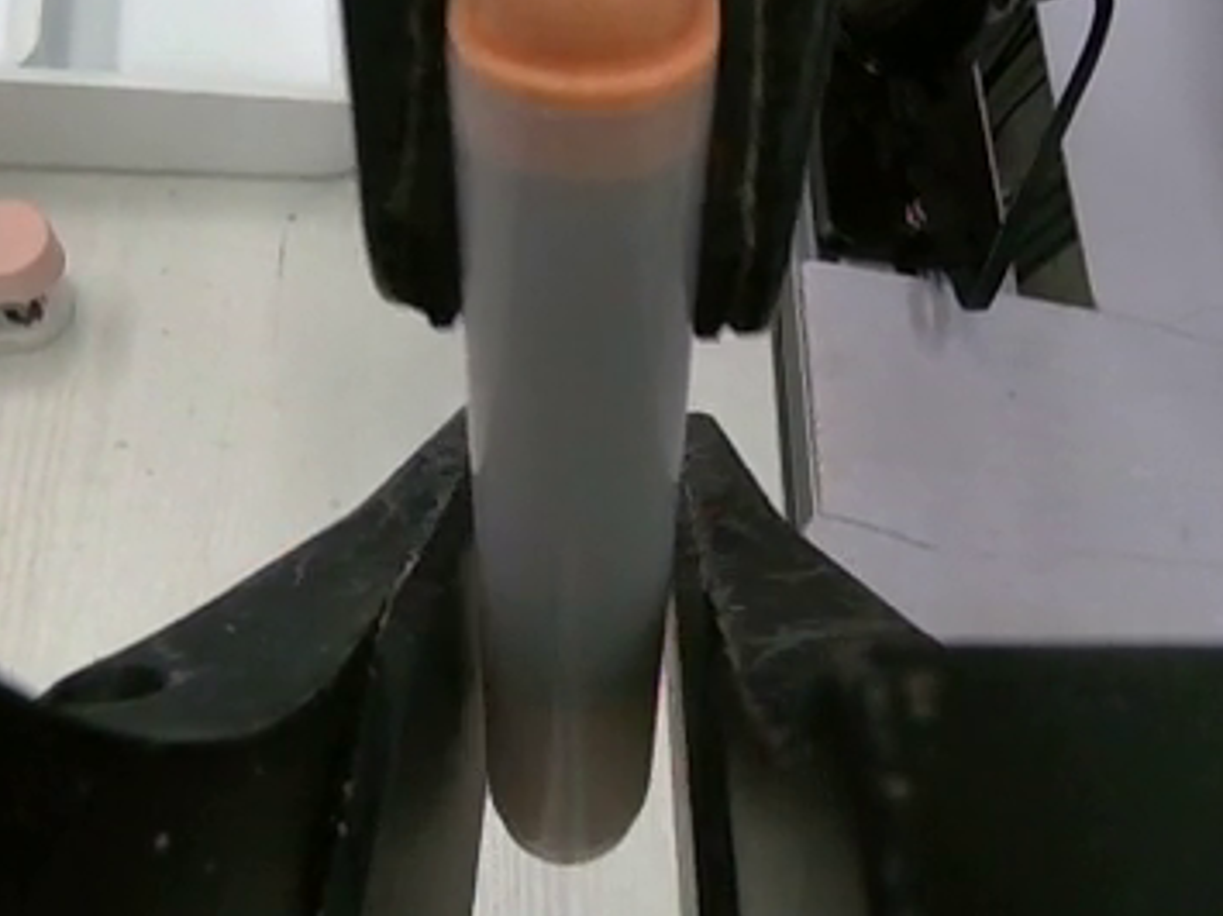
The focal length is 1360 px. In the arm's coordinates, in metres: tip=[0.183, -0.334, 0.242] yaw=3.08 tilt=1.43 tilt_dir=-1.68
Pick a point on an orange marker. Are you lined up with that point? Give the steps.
Orange marker: at (583, 1)
Where the gripper would land if it went straight down: (335, 797)
Error right in the picture ≈ -0.023 m (as if seen from straight overhead; perspective puts the point's pixel right of the landing spot)
Error up in the picture ≈ -0.015 m (as if seen from straight overhead; perspective puts the point's pixel above the landing spot)
Picture right, in the arm's axes = (cos(yaw), sin(yaw)) = (cos(3.08), sin(3.08)) = (-0.998, 0.062)
Picture up, in the arm's axes = (-sin(yaw), cos(yaw)) = (-0.062, -0.998)
Move = error right * picture right + error up * picture up = -0.023 * (-0.998, 0.062) + (-0.015) * (-0.062, -0.998) = (0.024, 0.014) m
Goal = tip + move = (0.183, -0.334) + (0.024, 0.014) = (0.207, -0.320) m
Length of the move = sqrt(0.024^2 + 0.014^2) = 0.028 m
Lined up (within 0.02 m)? 0.028 >= 0.02, so no
